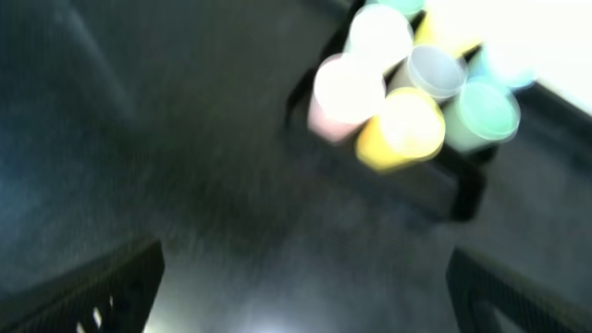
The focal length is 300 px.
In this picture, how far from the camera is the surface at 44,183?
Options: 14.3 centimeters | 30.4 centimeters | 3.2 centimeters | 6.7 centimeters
30.4 centimeters
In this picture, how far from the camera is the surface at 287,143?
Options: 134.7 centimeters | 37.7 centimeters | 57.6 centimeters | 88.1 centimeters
37.7 centimeters
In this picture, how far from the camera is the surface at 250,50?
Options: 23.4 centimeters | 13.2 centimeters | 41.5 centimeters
41.5 centimeters
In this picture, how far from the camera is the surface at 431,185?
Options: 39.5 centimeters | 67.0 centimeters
39.5 centimeters
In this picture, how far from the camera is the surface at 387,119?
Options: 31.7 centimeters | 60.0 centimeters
31.7 centimeters
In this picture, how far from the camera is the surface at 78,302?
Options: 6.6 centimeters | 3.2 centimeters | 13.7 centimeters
6.6 centimeters
